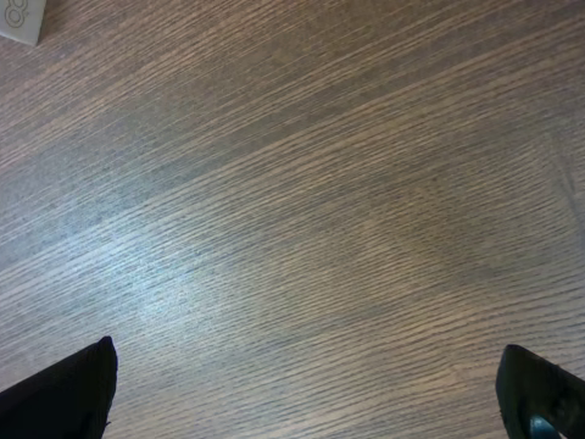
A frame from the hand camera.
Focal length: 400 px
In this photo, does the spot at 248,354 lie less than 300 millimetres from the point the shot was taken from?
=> yes
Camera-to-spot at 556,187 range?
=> 174 millimetres
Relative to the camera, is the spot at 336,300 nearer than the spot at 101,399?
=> no
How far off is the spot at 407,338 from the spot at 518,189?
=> 88 millimetres
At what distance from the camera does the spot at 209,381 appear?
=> 219 millimetres
